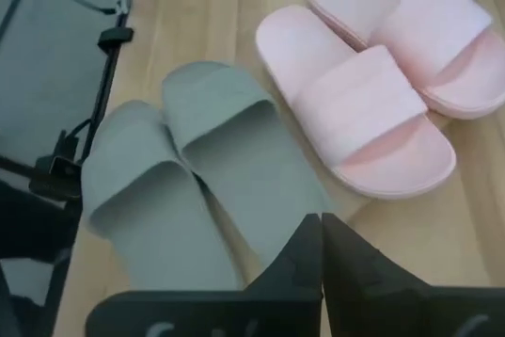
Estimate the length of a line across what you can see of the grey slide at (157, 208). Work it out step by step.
Real span ~ 9.4 cm
Endpoints: (103, 236), (198, 188)
Span in the image = sqrt((198 - 103)**2 + (236 - 188)**2) = 106 px
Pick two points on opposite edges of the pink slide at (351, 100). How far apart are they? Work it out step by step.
Real span ~ 9.6 cm
Endpoints: (304, 131), (400, 70)
Span in the image = sqrt((400 - 304)**2 + (131 - 70)**2) = 114 px
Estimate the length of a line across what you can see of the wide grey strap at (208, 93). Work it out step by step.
Real span ~ 8.7 cm
Endpoints: (166, 116), (248, 73)
Span in the image = sqrt((248 - 166)**2 + (116 - 73)**2) = 93 px
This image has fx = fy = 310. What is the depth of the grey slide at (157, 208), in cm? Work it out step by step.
Distance from the camera = focal length * real span / span in the image = 310 * 9.4 / 106 = 27.5 cm
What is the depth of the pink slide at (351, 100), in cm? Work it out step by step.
Distance from the camera = focal length * real span / span in the image = 310 * 9.6 / 114 = 26.1 cm
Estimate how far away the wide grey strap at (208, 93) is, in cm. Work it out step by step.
Distance from the camera = focal length * real span / span in the image = 310 * 8.7 / 93 = 29.0 cm
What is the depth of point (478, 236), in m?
0.287
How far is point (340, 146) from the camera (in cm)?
25.0
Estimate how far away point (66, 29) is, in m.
0.545
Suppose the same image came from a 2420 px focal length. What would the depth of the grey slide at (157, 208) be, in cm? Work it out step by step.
Distance from the camera = focal length * real span / span in the image = 2420 * 9.4 / 106 = 214.6 cm
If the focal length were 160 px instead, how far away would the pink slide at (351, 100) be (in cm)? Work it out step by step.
Distance from the camera = focal length * real span / span in the image = 160 * 9.6 / 114 = 13.5 cm
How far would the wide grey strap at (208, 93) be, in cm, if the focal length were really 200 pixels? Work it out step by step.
Distance from the camera = focal length * real span / span in the image = 200 * 8.7 / 93 = 18.7 cm
